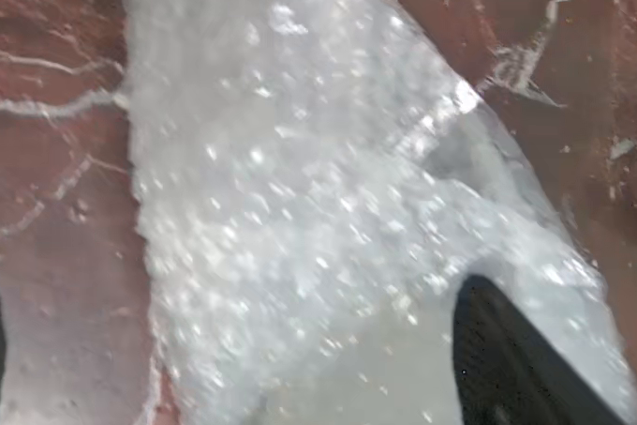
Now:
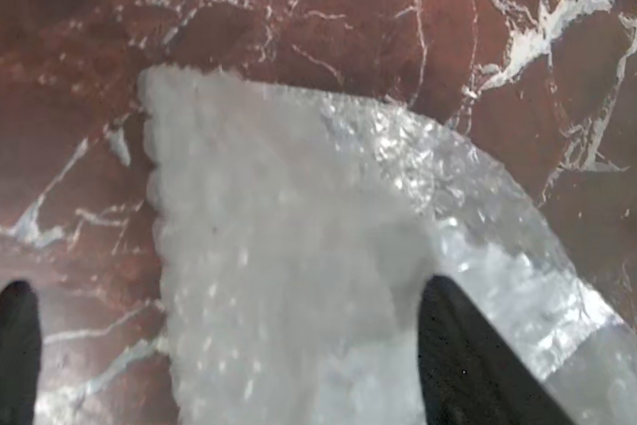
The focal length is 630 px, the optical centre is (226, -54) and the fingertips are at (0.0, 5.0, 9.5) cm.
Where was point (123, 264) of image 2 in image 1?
[91, 23]
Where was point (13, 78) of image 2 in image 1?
out of view
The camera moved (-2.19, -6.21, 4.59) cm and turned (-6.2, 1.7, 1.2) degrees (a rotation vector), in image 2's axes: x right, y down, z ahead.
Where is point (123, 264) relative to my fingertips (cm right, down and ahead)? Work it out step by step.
In image 1: (91, 23)
Lens distortion: small
Without the rotation = (91, 23) rotated by (6.2, -1.7, -1.2) degrees = (73, -42)
Parallax in y = -42 - 264 = -306 px
Pixels from centre = -42 - (-54) = 12 px
Depth = (focal length * move down - pixels from centre * move ahead) / parallax = (630 * (-6.21) - 12 * 4.59) / (-306) = (-3912.3 - 55.08) / (-306) = -3967.38 / (-306) = 13.0 cm
Right of the camera: about -2.1 cm
Down from the camera: about 6.1 cm
Offset = (right, down, depth) - fingertips = (-2.1, 6.1, 13.0) - (0.0, 5.0, 9.5) = (-2.1, 1.1, 3.5) cm
Between the fingers? no
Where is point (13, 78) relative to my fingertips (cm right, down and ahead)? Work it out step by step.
In image 1: out of view, so can't triangulate
Depth: about 11.9 cm
Right of the camera: about -4.0 cm
Down from the camera: about 2.3 cm
Offset = (right, down, depth) - fingertips = (-4.0, 2.3, 11.9) - (0.0, 5.0, 9.5) = (-4.0, -2.7, 2.4) cm
Between the fingers? no
